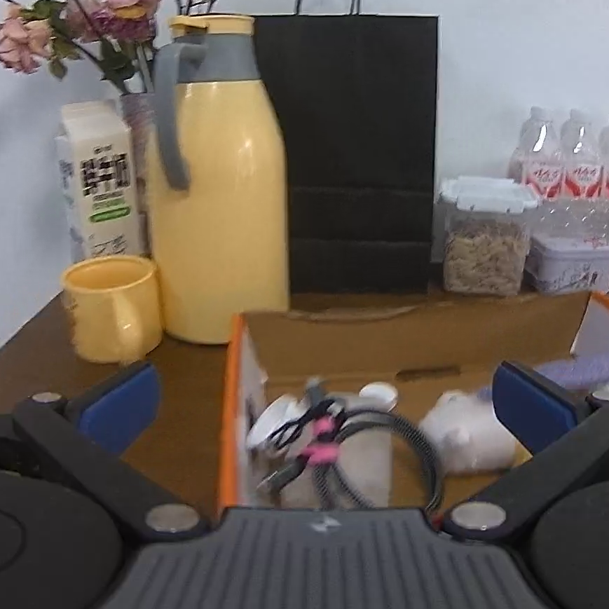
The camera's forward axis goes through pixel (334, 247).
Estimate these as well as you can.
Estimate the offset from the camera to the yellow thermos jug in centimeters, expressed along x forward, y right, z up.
(45.2, -9.8, 8.0)
